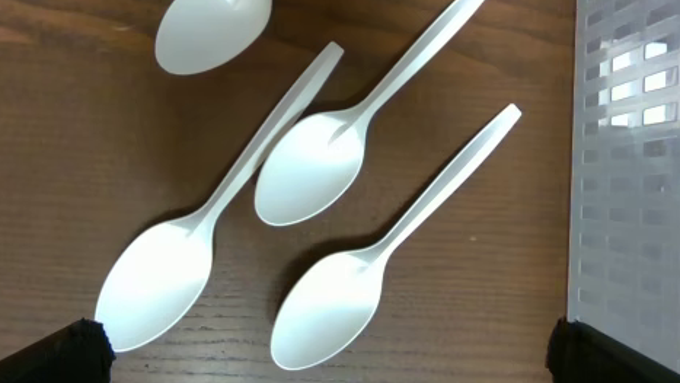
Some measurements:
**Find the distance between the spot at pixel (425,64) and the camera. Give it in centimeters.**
23.2

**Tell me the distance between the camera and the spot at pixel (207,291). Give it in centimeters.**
21.5

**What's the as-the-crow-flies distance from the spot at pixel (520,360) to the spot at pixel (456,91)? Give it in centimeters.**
13.9

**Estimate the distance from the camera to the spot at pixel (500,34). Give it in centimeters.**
23.9

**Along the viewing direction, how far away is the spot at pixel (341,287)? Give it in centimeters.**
21.6

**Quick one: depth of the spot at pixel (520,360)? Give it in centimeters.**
24.1

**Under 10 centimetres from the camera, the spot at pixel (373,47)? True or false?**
False

